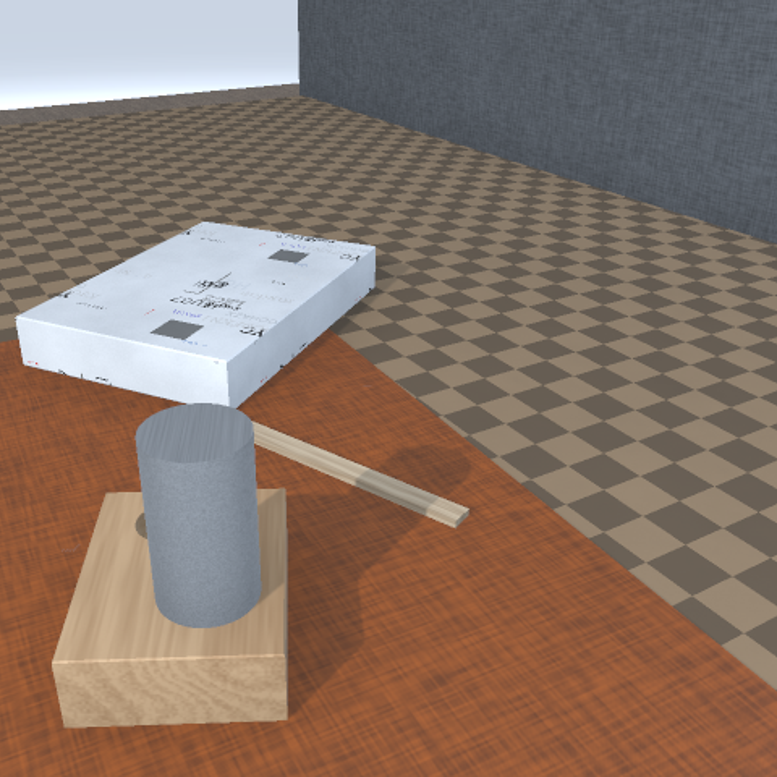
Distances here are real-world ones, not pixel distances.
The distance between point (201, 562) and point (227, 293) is 25.1 centimetres.
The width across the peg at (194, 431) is 3.2 centimetres.
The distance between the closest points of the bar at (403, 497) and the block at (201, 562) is 4.6 centimetres.
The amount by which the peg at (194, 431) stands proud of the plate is 5.6 centimetres.
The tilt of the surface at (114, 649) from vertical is 90 degrees.
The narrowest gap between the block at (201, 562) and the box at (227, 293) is 9.8 centimetres.
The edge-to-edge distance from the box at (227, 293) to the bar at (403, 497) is 0.8 centimetres.
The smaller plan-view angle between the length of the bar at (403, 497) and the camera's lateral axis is 34 degrees.
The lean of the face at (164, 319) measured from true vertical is 90 degrees.
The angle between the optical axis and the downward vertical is 62 degrees.
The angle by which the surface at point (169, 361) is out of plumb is 0 degrees.
